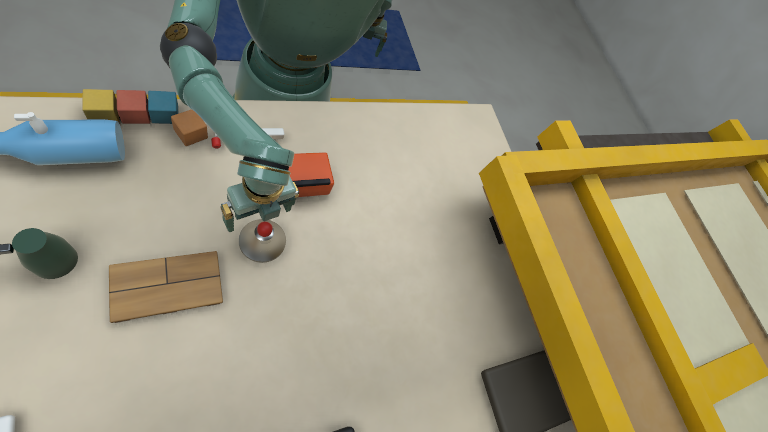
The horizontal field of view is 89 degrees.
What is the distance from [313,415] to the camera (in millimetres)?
756

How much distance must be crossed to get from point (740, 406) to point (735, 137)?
103.6cm

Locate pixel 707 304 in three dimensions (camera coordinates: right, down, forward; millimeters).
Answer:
(882, 241, 1060)

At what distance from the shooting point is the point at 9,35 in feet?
5.332

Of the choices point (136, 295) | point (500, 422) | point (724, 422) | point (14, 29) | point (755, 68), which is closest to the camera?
point (136, 295)

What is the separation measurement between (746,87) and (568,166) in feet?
7.810

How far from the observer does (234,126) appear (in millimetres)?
603

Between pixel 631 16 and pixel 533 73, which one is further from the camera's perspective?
pixel 631 16

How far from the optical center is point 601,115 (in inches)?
112.17

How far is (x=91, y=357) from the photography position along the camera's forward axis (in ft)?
2.224

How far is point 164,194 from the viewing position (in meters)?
0.833

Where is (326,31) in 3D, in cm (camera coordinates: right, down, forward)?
(-15.9, -50.9, 107.3)

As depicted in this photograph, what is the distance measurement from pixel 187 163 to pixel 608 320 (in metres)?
1.051

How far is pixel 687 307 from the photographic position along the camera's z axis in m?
1.029

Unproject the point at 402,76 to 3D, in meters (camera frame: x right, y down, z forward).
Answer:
(0.110, -0.831, 2.315)

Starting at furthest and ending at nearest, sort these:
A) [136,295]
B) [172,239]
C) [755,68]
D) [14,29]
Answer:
[755,68] > [14,29] > [172,239] > [136,295]

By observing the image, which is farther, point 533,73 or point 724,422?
point 533,73

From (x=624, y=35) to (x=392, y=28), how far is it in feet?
6.418

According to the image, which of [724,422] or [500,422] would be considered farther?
[724,422]

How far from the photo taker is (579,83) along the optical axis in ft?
9.599

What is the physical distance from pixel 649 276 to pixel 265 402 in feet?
3.253

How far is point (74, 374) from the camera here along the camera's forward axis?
661 mm

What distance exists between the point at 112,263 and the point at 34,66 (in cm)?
144.7
